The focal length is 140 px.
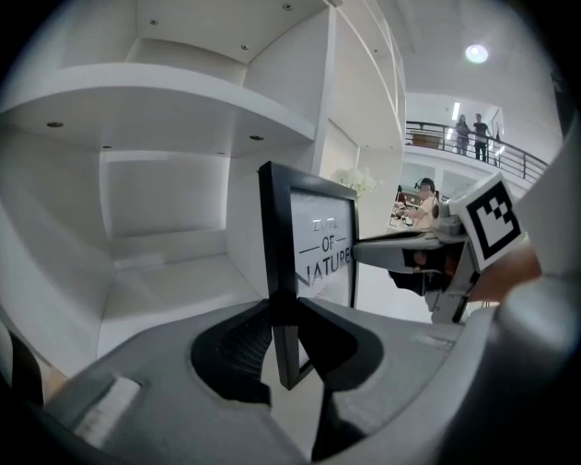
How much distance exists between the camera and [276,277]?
0.095 meters

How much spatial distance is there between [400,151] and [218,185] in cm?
81.7

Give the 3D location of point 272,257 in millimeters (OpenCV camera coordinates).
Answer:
(-13, 18, 96)

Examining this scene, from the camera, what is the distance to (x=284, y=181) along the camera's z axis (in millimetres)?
99

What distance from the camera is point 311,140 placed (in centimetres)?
11.3

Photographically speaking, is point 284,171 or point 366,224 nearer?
point 284,171

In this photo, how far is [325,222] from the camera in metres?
0.129

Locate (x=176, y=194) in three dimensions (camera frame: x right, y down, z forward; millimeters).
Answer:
(-219, -73, 216)

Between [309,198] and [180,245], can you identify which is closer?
[309,198]

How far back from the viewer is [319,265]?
12.6 centimetres

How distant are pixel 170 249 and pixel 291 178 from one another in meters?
0.281

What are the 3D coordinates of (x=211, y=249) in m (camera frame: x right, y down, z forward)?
(-0.174, 0.039, 0.279)

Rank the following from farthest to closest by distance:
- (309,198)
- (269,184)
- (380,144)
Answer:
(380,144) > (309,198) > (269,184)

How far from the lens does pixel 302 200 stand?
0.112 m

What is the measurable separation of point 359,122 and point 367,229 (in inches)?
20.81

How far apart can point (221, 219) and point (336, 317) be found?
11.69 inches

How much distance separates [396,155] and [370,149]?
0.473 ft

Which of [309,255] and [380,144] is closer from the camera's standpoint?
[309,255]

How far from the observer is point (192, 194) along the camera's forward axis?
237 mm

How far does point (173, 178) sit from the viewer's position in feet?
0.662

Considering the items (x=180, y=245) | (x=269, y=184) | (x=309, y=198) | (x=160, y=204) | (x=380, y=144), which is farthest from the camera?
(x=380, y=144)

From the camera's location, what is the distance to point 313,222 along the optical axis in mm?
120

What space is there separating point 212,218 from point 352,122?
628 mm
